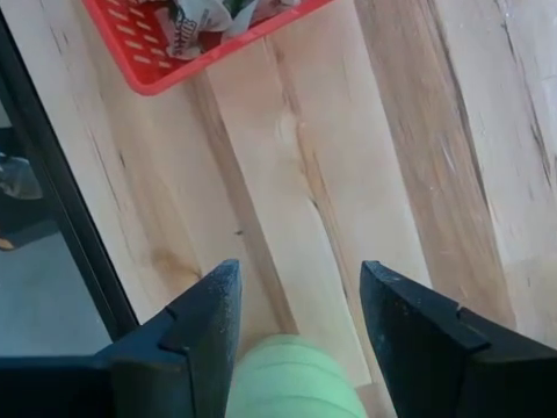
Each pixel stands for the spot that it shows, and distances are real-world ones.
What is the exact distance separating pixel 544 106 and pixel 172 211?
0.221 m

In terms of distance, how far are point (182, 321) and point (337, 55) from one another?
179 mm

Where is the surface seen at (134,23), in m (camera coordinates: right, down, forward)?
(-0.068, -0.087, 0.175)

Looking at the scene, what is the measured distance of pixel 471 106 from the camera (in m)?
0.213

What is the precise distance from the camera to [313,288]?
233mm

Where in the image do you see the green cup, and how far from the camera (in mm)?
(291, 374), 183 mm

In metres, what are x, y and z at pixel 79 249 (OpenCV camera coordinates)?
(-0.121, 0.024, 0.225)

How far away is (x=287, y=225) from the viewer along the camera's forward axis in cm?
22.5

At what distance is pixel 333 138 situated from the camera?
215 mm

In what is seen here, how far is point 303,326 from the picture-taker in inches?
9.36

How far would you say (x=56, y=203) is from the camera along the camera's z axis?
22.0 cm

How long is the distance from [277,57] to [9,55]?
14.9 cm

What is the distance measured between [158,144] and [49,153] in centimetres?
6.4

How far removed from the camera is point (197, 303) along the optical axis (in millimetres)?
78

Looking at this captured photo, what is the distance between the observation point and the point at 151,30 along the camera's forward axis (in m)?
0.192

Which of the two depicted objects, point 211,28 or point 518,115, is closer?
point 211,28

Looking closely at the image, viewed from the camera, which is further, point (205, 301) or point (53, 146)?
point (53, 146)

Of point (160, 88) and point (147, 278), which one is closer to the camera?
point (160, 88)
